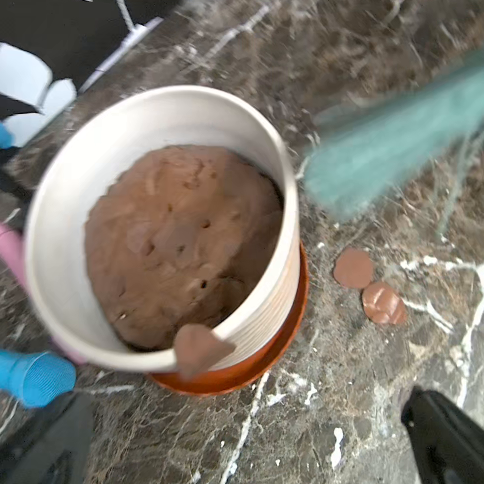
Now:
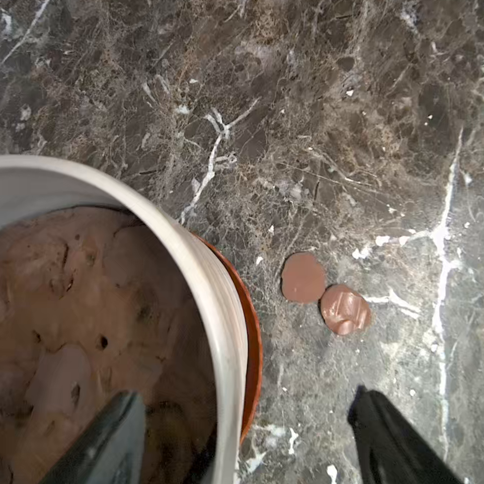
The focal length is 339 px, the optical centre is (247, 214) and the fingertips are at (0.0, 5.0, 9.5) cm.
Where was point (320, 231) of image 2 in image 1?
[376, 238]
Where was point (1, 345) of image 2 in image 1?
[147, 207]
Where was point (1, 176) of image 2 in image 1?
[194, 99]
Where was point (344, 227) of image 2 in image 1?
[398, 240]
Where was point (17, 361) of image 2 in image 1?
[153, 219]
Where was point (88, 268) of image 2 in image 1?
[210, 181]
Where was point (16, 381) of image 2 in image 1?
[149, 230]
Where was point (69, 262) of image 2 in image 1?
[201, 173]
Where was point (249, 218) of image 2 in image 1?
[321, 213]
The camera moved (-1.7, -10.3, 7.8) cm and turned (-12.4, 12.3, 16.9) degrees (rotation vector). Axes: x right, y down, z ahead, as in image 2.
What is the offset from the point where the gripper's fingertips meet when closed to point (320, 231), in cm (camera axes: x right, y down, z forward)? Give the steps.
In image 1: (376, 238)
Lens distortion: small
Corrected for the turn = (376, 238) rotated by (12.4, -12.3, -16.9) degrees = (291, 139)
Parallax in y = 139 - 231 = -92 px
Pixels from centre = 139 - 214 = -75 px
Depth = (focal length * move down - pixels from centre * move ahead) / parallax = (339 * (-10.3) - (-75) * 7.8) / (-92) = (-3491.7 - (-585)) / (-92) = -2906.7 / (-92) = 31.6 cm
Right of the camera = (x - centre x) * depth / focal length = (320 - 247) * 31.6 / 339 = 6.8 cm
Down from the camera = (y - centre y) * depth / focal length = (231 - 214) * 31.6 / 339 = 1.6 cm
Offset = (right, down, depth) - fingertips = (6.8, 1.6, 31.6) - (0.0, 5.0, 9.5) = (6.8, -3.4, 22.1) cm
Would closing now pinch that exact spot? no
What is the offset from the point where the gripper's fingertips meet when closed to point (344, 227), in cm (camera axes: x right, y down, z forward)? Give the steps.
In image 1: (398, 240)
Lens distortion: small
Corrected for the turn = (398, 240) rotated by (12.4, -12.3, -16.9) degrees = (310, 135)
Parallax in y = 135 - 227 = -92 px
Pixels from centre = 135 - 214 = -79 px
Depth = (focal length * move down - pixels from centre * move ahead) / parallax = (339 * (-10.3) - (-79) * 7.8) / (-92) = (-3491.7 - (-616.2)) / (-92) = -2875.5 / (-92) = 31.3 cm
Right of the camera = (x - centre x) * depth / focal length = (344 - 247) * 31.3 / 339 = 9.0 cm
Down from the camera = (y - centre y) * depth / focal length = (227 - 214) * 31.3 / 339 = 1.2 cm
Offset = (right, down, depth) - fingertips = (9.0, 1.2, 31.3) - (0.0, 5.0, 9.5) = (9.0, -3.8, 21.8) cm
Would closing now pinch that exact spot? no
